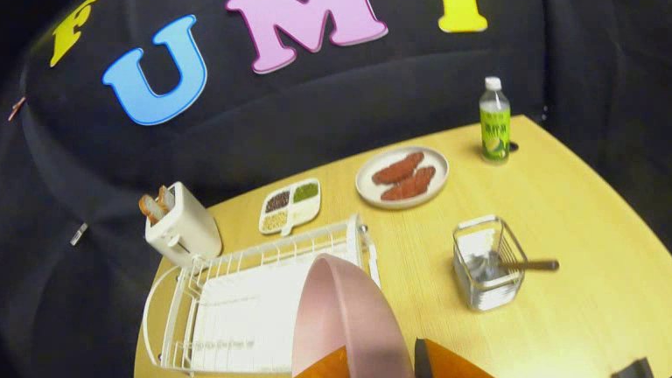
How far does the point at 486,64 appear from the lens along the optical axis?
710 millimetres

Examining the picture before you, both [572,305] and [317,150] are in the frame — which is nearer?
[572,305]

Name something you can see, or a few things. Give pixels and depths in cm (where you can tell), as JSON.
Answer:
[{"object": "green-labelled bottle", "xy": [494, 120], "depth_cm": 47.8}, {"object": "wooden table", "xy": [598, 313], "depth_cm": 22.1}, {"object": "white toaster", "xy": [180, 227], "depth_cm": 55.3}, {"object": "white wire dish rack", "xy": [239, 310]}, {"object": "small wire basket", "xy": [488, 262]}, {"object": "pink plate", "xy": [353, 323]}]

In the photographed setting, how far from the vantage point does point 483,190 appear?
19.75 inches

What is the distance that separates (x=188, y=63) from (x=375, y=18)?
0.504 meters

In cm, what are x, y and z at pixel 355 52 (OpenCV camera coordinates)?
(3.1, -41.8, 68.1)

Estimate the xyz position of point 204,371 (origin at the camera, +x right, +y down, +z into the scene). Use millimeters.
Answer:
(-251, 333, 357)

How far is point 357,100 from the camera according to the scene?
761mm

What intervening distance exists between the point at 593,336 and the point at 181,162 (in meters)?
1.041

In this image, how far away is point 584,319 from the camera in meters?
0.226

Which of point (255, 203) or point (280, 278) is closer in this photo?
point (280, 278)

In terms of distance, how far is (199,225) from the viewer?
59.0 centimetres

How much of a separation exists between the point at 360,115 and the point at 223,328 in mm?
682

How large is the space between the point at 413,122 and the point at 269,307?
0.678 metres

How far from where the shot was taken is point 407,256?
44.0 cm

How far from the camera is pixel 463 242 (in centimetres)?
37.0

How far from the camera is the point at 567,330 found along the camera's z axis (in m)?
0.229

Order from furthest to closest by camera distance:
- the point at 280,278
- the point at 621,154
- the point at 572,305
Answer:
the point at 621,154 → the point at 280,278 → the point at 572,305
